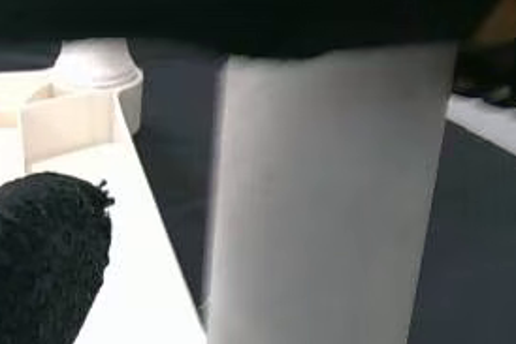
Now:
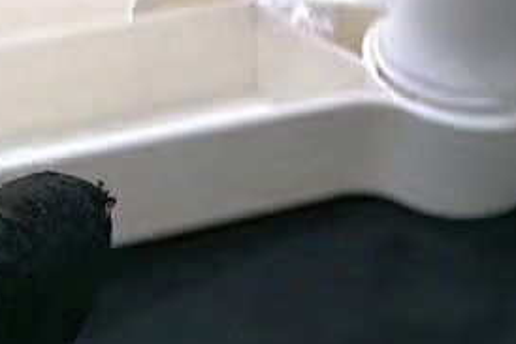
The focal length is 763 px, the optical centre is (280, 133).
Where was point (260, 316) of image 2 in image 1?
out of view
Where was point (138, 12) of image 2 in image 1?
out of view
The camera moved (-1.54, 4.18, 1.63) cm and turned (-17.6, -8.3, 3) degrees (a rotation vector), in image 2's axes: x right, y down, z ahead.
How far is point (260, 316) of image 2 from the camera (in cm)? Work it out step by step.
Match in image 1: out of view, so can't triangulate
Estimated depth: about 18.5 cm
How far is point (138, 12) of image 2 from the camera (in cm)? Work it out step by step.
Match in image 1: out of view, so can't triangulate
Estimated depth: about 22.8 cm
